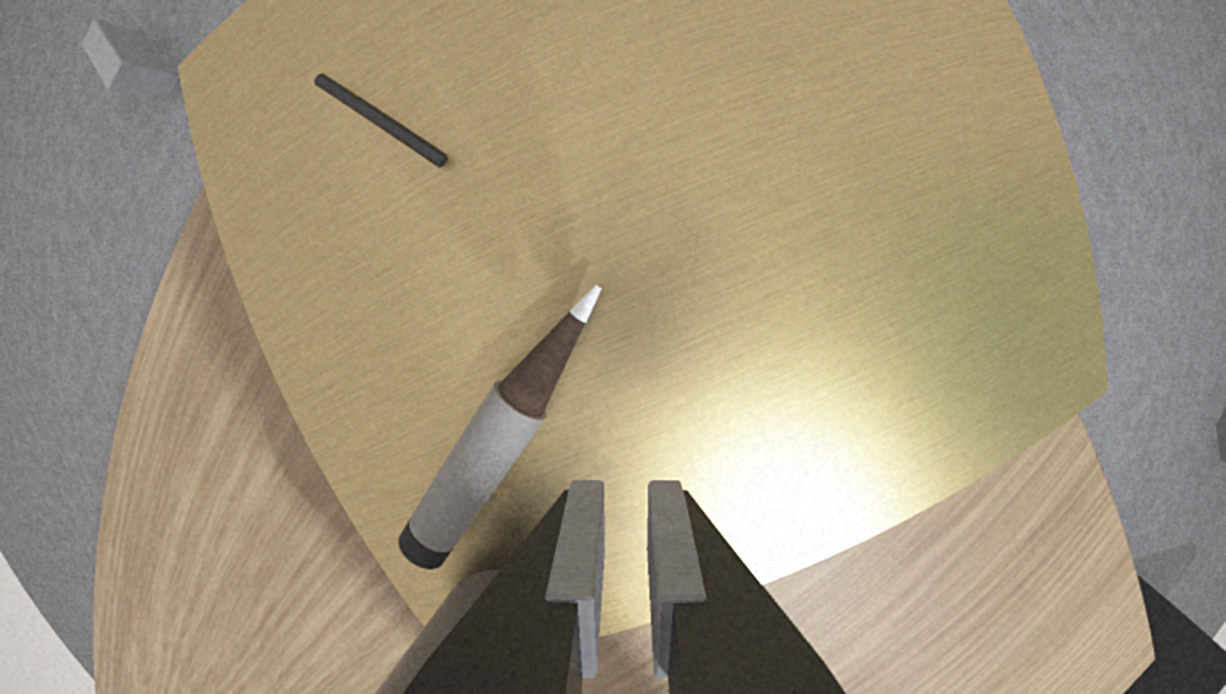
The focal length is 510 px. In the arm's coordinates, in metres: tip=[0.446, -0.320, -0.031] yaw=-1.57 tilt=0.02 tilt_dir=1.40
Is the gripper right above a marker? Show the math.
Marker: pixel (490, 444)
Where the gripper would land: (630, 412)
Offset right in the picture ≈ -0.039 m
Offset up in the picture ≈ -0.004 m
Picture right, in the arm's axes = (cos(yaw), sin(yaw)) = (cos(-1.57), sin(-1.57)) = (0.001, -1.000)
Picture up, in the arm's axes = (-sin(yaw), cos(yaw)) = (1.000, 0.001)
Move = offset right × picture right + offset up × picture up = -0.039 × (0.001, -1.000) + (-0.004) × (1.000, 0.001) = (-0.004, 0.039) m
New position = tip + move = (0.446, -0.320) + (-0.004, 0.039) = (0.442, -0.281) m
Distance to move = √((-0.004)² + 0.039²) = 0.039 m
Lined up (within 0.02 m)? 0.039 ≥ 0.02, so no
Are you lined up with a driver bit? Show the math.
Driver bit: pixel (382, 120)
Where the gripper would land: (630, 412)
Offset right in the picture ≈ -0.075 m
Offset up in the picture ≈ 0.092 m
Picture right, in the arm's axes = (cos(yaw), sin(yaw)) = (cos(-1.57), sin(-1.57)) = (0.001, -1.000)
Picture up, in the arm's axes = (-sin(yaw), cos(yaw)) = (1.000, 0.001)
Move = offset right × picture right + offset up × picture up = -0.075 × (0.001, -1.000) + 0.092 × (1.000, 0.001) = (0.092, 0.075) m
New position = tip + move = (0.446, -0.320) + (0.092, 0.075) = (0.538, -0.245) m
Distance to move = √(0.092² + 0.075²) = 0.119 m
Lined up (within 0.02 m)? 0.119 ≥ 0.02, so no
